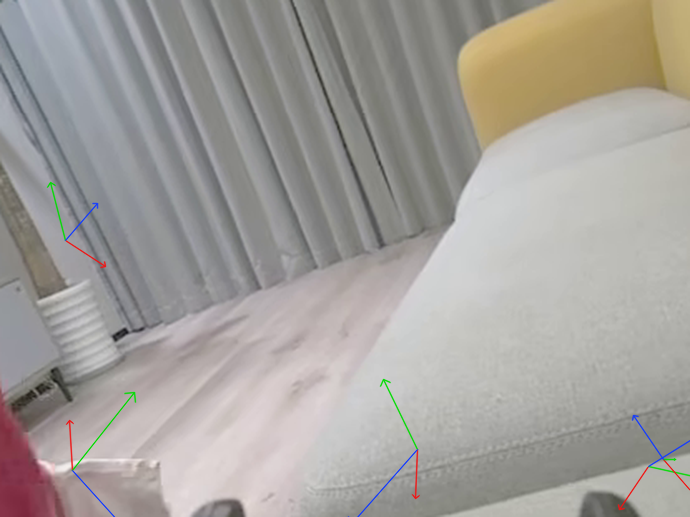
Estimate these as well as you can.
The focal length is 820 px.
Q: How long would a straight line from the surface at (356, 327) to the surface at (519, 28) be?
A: 108 cm
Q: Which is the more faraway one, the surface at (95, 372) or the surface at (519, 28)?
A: The surface at (95, 372)
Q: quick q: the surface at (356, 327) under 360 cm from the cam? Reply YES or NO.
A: YES
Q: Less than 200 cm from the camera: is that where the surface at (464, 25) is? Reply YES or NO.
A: NO
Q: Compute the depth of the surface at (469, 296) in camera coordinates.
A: 83 cm
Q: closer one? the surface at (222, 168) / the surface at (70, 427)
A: The surface at (70, 427)
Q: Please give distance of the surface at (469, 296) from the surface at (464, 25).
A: 287 cm
